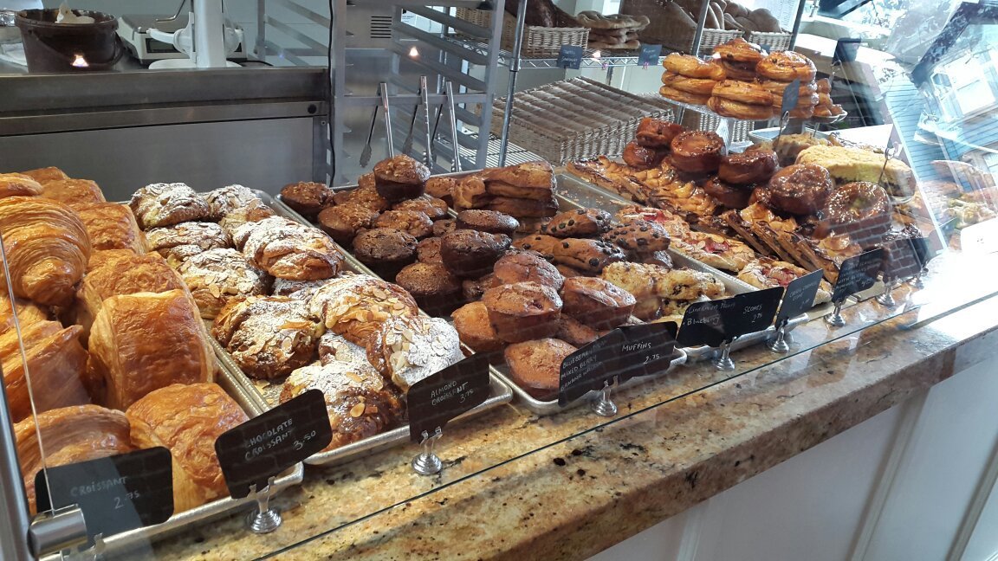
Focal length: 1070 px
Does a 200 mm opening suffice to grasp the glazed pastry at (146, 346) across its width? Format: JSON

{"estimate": true}

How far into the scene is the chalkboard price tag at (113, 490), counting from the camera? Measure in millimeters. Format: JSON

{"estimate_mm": 911}

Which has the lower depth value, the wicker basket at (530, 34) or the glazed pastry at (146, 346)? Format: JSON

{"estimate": "glazed pastry"}

